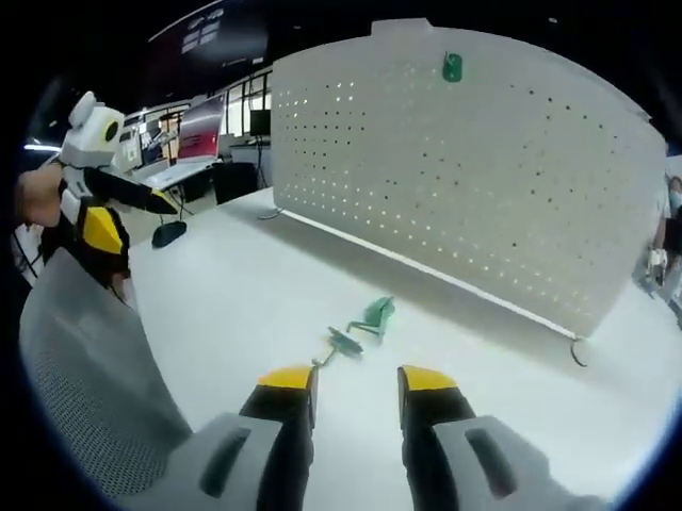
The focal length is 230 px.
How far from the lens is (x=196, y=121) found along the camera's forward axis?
557 mm

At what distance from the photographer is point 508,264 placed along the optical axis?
26.6cm

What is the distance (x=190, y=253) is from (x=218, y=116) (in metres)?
0.496

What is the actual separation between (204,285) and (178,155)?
2.553 ft

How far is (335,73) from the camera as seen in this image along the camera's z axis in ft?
0.899

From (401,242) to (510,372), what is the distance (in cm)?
25.7

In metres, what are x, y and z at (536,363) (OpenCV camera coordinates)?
(0.239, 0.135, 0.202)

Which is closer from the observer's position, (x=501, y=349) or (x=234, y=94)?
(x=501, y=349)

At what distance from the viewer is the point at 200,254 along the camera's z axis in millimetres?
353

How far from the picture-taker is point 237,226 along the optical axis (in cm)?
45.3

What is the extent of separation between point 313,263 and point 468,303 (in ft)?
0.806

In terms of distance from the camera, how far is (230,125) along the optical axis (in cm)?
406.4

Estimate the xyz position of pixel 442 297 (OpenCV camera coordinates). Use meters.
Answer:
(0.127, 0.052, 0.307)

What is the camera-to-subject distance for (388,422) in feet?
0.536

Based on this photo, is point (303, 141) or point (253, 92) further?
point (253, 92)

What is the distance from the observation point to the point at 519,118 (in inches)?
6.83

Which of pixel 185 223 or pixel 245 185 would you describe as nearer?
pixel 185 223

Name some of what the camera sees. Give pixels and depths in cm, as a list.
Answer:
- hooks [343, 341]: 23.8 cm
- pegboard [480, 160]: 23.2 cm
